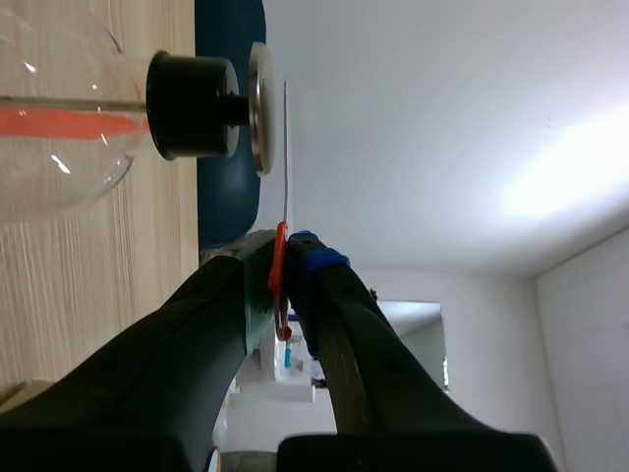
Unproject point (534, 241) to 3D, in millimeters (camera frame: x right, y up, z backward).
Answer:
(1183, -42, -2110)

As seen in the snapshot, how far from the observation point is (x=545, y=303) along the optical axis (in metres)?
2.467

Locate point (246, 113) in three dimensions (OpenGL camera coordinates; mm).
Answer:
(-26, 42, -134)

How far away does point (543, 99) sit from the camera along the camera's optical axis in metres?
1.209

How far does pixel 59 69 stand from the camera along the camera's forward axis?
4.71 inches

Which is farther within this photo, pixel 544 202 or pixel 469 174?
pixel 544 202

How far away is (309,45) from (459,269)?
192.3 cm

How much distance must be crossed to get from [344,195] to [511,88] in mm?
818

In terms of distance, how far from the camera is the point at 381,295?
2.582 meters

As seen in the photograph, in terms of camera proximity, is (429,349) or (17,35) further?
(429,349)

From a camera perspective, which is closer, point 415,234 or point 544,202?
point 544,202

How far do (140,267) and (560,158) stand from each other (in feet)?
5.175

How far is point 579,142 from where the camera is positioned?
1.368 m

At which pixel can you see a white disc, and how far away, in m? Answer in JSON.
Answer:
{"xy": [260, 110], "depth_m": 0.125}

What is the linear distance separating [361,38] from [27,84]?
1077 mm

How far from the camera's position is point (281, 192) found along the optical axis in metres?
1.755

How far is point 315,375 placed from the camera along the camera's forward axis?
2.391 meters

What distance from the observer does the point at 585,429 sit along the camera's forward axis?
208.6cm
